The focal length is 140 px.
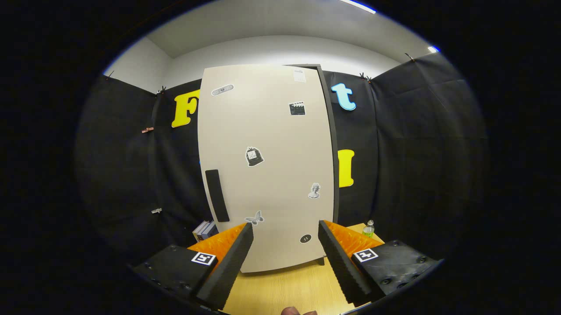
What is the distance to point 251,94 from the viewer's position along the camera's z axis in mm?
321

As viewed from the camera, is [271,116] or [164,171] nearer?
[271,116]

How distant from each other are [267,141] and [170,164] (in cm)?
80.9

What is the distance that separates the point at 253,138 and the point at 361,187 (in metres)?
0.91

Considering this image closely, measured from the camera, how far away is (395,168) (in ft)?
2.52

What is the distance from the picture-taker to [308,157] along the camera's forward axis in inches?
14.79

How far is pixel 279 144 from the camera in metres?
0.35

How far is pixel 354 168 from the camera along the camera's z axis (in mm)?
909

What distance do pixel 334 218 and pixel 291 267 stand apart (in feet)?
1.26

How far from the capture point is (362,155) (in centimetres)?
90.2

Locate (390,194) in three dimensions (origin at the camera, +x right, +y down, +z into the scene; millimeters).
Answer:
(773, 257, 810)

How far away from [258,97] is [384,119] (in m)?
0.96

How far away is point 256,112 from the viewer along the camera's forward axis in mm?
328

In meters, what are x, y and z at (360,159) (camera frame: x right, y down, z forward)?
(0.538, -0.027, 0.905)

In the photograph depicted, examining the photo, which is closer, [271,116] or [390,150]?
[271,116]

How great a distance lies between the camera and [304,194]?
379 mm

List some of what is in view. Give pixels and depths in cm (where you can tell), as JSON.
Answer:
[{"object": "pale wooden worktop", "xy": [289, 288]}, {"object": "small bottle", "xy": [369, 229], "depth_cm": 53.3}, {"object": "tall beige shoe cabinet door", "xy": [267, 166], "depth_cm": 34.5}]
